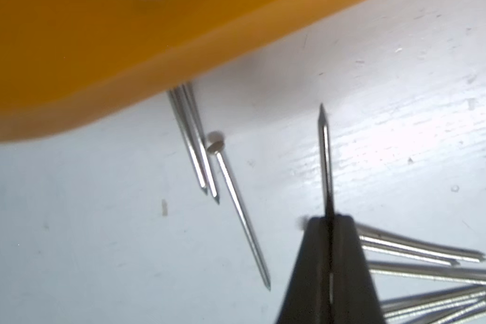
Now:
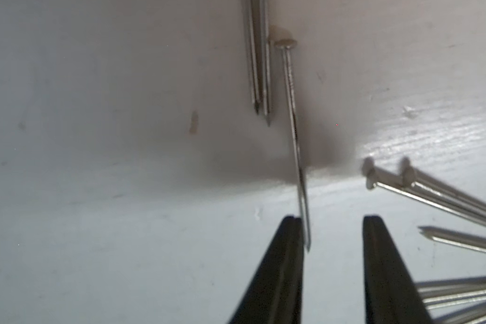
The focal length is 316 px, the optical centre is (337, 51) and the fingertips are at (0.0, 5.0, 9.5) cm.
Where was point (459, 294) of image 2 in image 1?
[401, 310]
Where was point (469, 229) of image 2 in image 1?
[399, 259]
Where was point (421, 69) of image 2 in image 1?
[329, 146]
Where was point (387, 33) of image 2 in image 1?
[295, 123]
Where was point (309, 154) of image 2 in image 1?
[254, 219]
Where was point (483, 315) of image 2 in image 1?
out of view
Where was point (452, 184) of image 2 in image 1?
[376, 227]
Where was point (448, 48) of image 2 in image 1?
[347, 127]
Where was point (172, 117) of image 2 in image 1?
[147, 207]
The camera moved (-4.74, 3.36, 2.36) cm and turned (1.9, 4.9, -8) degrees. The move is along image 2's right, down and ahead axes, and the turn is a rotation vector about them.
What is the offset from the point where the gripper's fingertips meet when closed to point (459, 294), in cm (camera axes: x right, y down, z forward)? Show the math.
Match in image 1: (401, 310)
Lens distortion: small
Corrected for the turn = (401, 310) rotated by (-1.9, -4.9, 8) degrees = (337, 330)
Disparity in x = 337 - 459 = -122 px
Pixels from centre = 337 - 337 = 0 px
Depth = (focal length × move right - pixels from centre × move ahead) / disparity = (316 × (-4.74) - 0 × 2.36) / (-122) = (-1497.84 - 0) / (-122) = -1497.84 / (-122) = 12.3 cm
Right of the camera ≈ 4.8 cm
Down from the camera ≈ 8.9 cm
From the fingertips = (right, down, depth) - fingertips = (4.8, 8.9, 12.3) - (0.0, 5.0, 9.5) = (4.8, 3.9, 2.8) cm
Between the fingers? no
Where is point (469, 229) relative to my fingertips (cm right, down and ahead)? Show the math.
Match in image 1: (399, 259)
Lens distortion: small
Corrected for the turn = (399, 259) rotated by (-1.9, -4.9, 8) degrees = (342, 277)
Disparity in x = 342 - 469 = -127 px
Pixels from centre = 342 - 337 = 5 px
Depth = (focal length × move right - pixels from centre × move ahead) / disparity = (316 × (-4.74) - 5 × 2.36) / (-127) = (-1497.84 - 11.8) / (-127) = -1509.64 / (-127) = 11.9 cm
Right of the camera ≈ 5.0 cm
Down from the camera ≈ 6.3 cm
From the fingertips = (right, down, depth) - fingertips = (5.0, 6.3, 11.9) - (0.0, 5.0, 9.5) = (5.0, 1.3, 2.4) cm
Between the fingers? no
